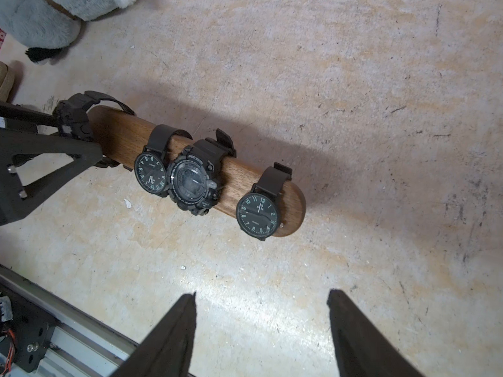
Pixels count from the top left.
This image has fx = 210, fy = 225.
In the left-right direction, the stand at (239, 181) is displaced from the claw by 0.020m left.
To line the gripper up with the stand at (239, 181) in its own frame, it must move 0.005m up.
Ignoring sideways offset, the stand at (239, 181) is ahead of the fingertips along the gripper's pointing direction by 0.117m.
